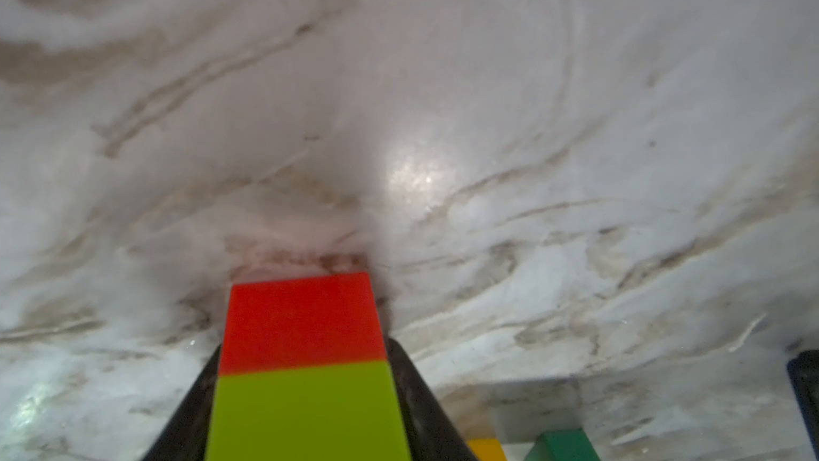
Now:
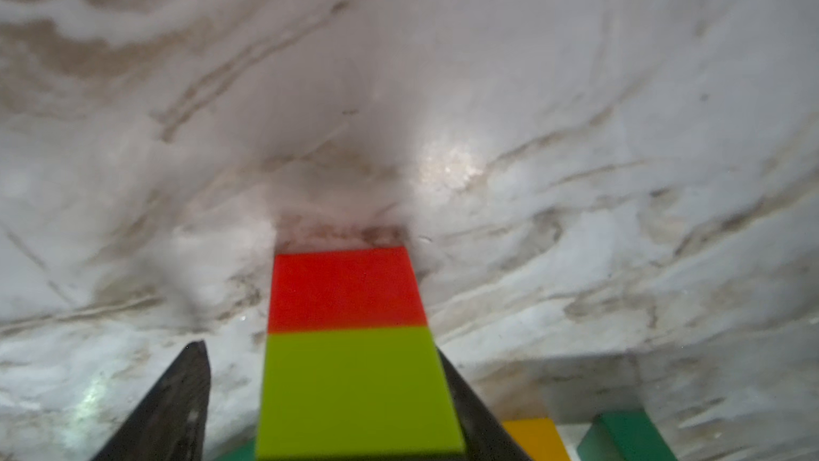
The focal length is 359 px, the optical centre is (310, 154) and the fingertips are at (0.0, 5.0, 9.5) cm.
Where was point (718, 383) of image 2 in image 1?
[648, 404]
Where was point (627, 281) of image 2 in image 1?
[573, 311]
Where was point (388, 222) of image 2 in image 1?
[348, 250]
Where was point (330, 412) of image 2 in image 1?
[278, 456]
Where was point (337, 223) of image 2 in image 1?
[294, 248]
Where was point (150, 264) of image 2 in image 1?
[89, 286]
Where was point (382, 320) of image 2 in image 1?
[340, 356]
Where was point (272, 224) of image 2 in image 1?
[226, 247]
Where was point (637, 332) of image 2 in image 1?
[580, 358]
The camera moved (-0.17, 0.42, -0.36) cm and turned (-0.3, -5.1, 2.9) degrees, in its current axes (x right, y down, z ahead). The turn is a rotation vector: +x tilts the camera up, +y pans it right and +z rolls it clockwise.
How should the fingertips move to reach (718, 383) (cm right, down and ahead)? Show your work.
Match in image 1: (648, 404)
Lens distortion: small, but non-square pixels can throw off triangulation
Estimated depth ~ 11.5 cm
Right of the camera ~ 13.1 cm
Down from the camera ~ 6.8 cm
Offset = (right, down, depth) - fingertips = (13.1, 6.8, 11.5) - (0.0, 5.0, 9.5) = (13.1, 1.8, 2.0) cm
Would closing now pinch that exact spot? no
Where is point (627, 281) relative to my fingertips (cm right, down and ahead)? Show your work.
Match in image 1: (573, 311)
Lens distortion: small
Without the rotation = (573, 311) rotated by (0.3, 5.1, -2.9) degrees = (633, 305)
Shift in y = 305 - 281 = 24 px
Pixels from centre = 305 - 154 = 151 px
Depth = (focal length * move down - pixels from centre * move ahead) / shift = (359 * 0.42 - 151 * (-0.36)) / 24 = (150.78 - (-54.36)) / 24 = 205.14 / 24 = 8.5 cm
Right of the camera ~ 7.6 cm
Down from the camera ~ 2.8 cm
Offset = (right, down, depth) - fingertips = (7.6, 2.8, 8.5) - (0.0, 5.0, 9.5) = (7.6, -2.2, -1.0) cm
Would closing now pinch that exact spot? no
